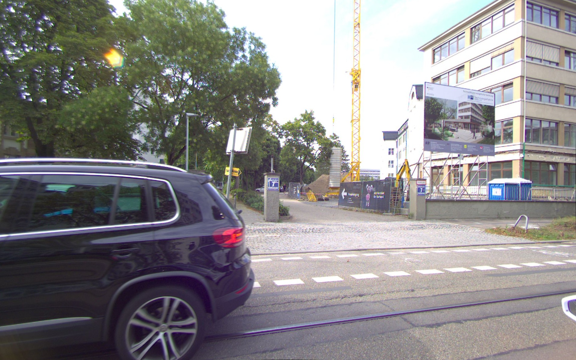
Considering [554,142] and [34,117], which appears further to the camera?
[554,142]

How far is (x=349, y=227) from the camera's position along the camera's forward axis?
11.3m

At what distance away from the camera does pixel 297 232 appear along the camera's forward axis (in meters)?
9.63

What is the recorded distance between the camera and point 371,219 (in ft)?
44.2

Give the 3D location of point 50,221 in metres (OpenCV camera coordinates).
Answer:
(-2.04, 0.32, 2.52)

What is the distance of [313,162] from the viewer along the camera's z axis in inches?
1790

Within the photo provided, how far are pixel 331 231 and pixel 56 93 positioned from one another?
17.2m

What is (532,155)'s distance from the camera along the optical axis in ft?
99.0

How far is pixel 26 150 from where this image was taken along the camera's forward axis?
2514 centimetres

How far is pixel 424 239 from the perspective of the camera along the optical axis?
9.49 metres

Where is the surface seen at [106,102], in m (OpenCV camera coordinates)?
(-9.41, -3.94, 15.16)

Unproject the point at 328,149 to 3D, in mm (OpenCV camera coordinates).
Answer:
(5106, -4141, 39343)

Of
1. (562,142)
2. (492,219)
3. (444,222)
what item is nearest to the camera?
(444,222)

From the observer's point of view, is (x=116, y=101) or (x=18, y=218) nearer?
(x=18, y=218)

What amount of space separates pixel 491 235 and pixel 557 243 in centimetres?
176

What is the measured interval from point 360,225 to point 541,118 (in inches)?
1244

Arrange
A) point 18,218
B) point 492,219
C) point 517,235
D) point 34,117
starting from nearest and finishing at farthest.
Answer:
point 18,218, point 517,235, point 492,219, point 34,117

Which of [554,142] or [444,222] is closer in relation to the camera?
[444,222]

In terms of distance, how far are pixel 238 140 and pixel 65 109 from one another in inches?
502

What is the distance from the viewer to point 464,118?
16428 mm

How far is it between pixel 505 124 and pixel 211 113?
30640 mm

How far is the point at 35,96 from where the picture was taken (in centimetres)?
1590

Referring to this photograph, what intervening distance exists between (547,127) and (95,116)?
4062 cm
